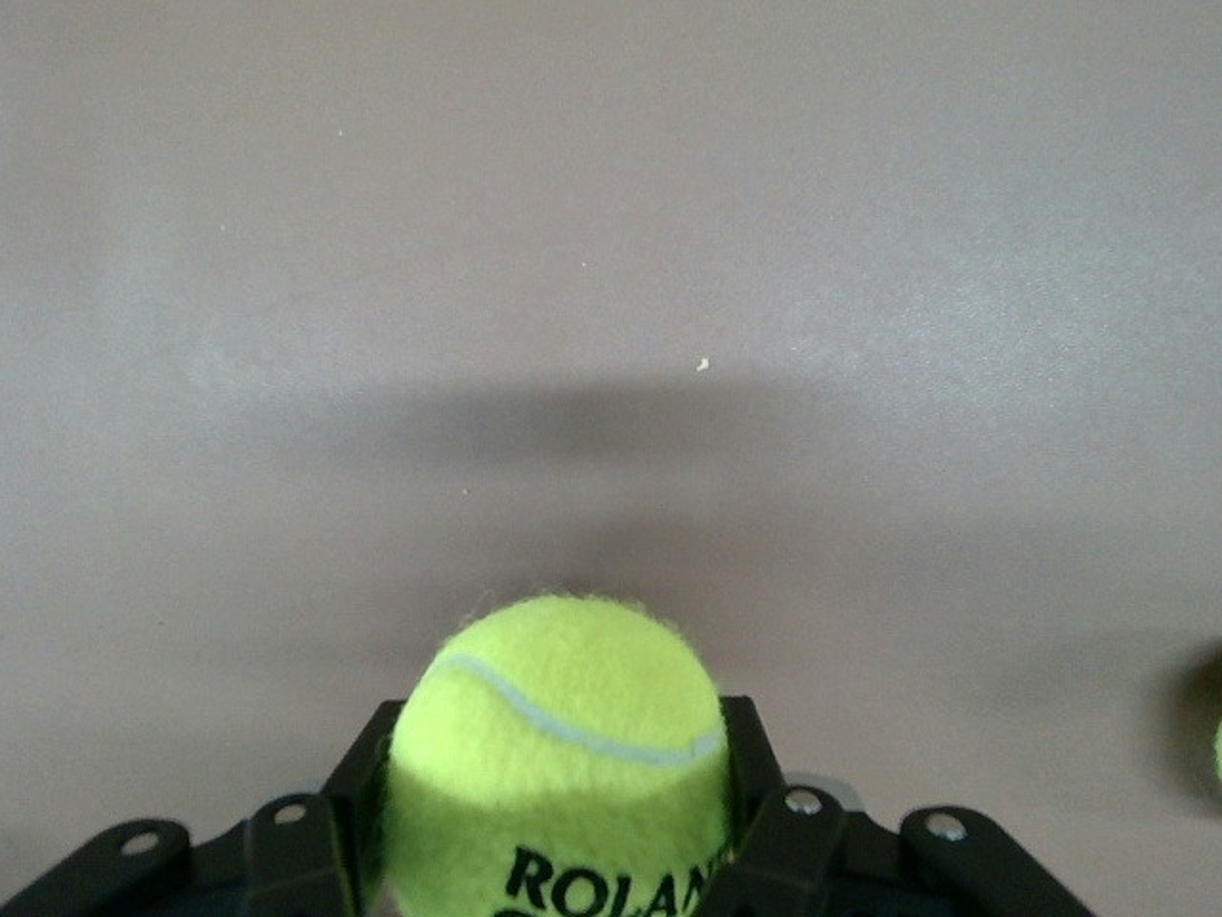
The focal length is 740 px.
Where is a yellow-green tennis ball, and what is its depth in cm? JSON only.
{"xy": [558, 765], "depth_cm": 11.4}
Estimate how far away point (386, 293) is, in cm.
29.7
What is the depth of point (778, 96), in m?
0.256
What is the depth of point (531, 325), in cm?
28.5
